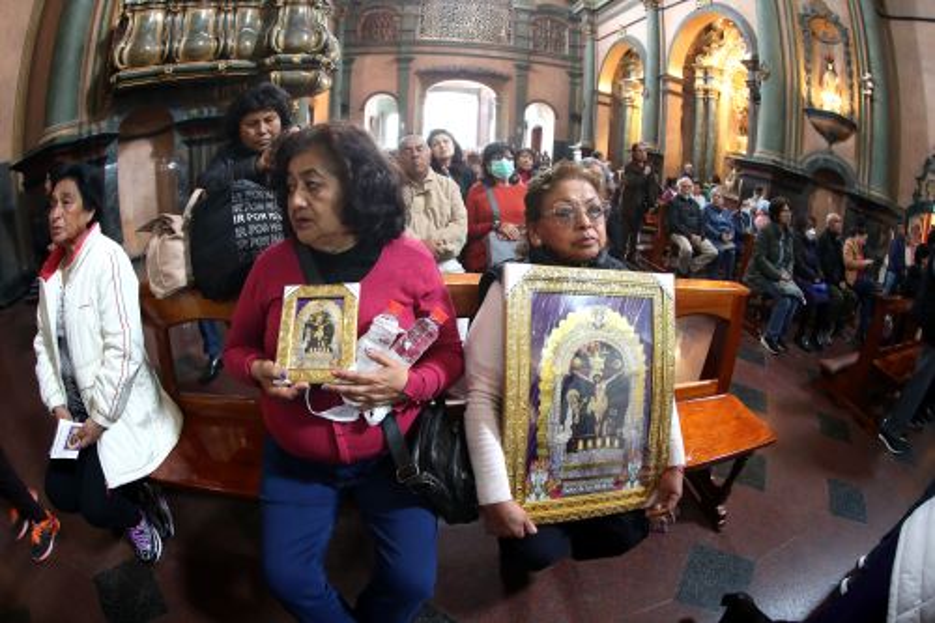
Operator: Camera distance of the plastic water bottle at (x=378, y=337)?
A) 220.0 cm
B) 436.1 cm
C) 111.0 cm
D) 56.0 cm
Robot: C) 111.0 cm
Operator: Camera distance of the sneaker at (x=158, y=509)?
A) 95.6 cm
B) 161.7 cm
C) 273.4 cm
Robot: B) 161.7 cm
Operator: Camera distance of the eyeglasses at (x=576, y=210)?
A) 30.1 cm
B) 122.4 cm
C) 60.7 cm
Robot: B) 122.4 cm
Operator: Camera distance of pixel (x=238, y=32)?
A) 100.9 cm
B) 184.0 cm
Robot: B) 184.0 cm
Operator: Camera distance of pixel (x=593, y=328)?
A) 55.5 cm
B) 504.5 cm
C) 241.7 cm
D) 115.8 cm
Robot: D) 115.8 cm
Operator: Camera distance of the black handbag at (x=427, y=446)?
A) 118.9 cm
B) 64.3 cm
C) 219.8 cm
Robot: A) 118.9 cm
